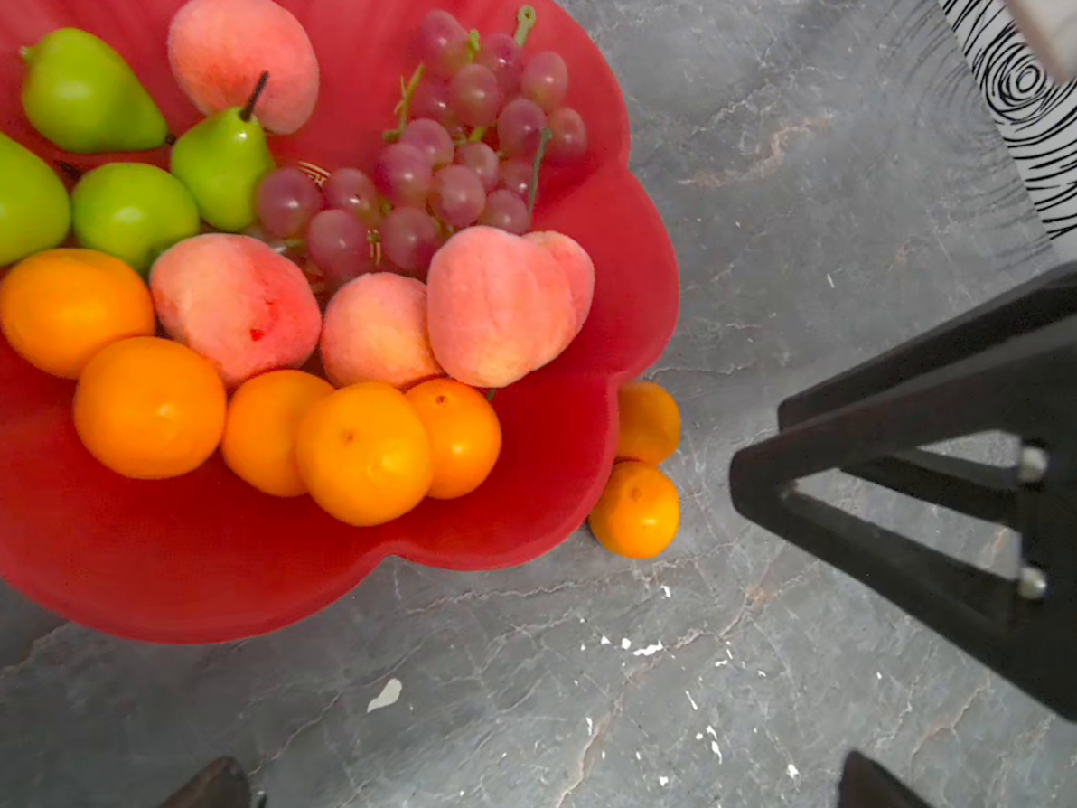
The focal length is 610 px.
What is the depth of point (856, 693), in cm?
27.1
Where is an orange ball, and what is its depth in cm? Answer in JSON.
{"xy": [464, 431], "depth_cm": 17.0}
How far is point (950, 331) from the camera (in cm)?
15.2
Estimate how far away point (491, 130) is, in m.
0.22
